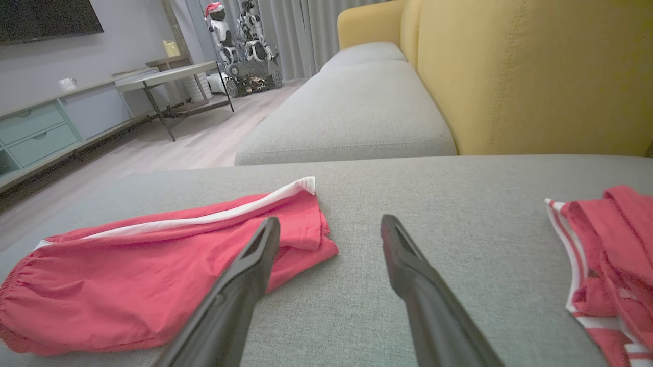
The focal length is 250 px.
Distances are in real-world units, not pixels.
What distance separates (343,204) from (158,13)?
3865mm

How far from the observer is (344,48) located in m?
2.589

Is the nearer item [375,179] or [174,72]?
[375,179]

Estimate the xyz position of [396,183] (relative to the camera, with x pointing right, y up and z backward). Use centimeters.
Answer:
(9.2, 2.7, -33.2)

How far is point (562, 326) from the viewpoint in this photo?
163 millimetres

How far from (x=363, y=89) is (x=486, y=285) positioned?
790 millimetres

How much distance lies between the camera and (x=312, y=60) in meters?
3.453

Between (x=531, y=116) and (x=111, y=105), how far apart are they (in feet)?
9.074

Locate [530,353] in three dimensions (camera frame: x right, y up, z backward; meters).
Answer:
(0.131, -0.096, -0.155)

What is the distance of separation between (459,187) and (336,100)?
574 millimetres

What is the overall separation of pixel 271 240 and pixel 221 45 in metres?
3.933

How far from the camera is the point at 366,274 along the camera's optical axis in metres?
0.219

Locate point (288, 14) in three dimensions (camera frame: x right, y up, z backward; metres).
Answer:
(-0.492, 2.441, -3.171)

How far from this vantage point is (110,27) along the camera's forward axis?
230.0 centimetres

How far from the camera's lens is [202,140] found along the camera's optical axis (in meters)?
1.874

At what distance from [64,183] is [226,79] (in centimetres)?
210.8

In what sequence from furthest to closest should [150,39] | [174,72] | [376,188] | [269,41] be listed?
[269,41]
[150,39]
[174,72]
[376,188]

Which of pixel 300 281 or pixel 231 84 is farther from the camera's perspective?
pixel 231 84

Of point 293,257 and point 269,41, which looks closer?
point 293,257

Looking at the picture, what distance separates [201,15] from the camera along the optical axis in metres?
3.244

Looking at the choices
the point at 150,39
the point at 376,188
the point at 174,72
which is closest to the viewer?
the point at 376,188

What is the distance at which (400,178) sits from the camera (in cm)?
34.2

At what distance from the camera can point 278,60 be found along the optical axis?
3357mm
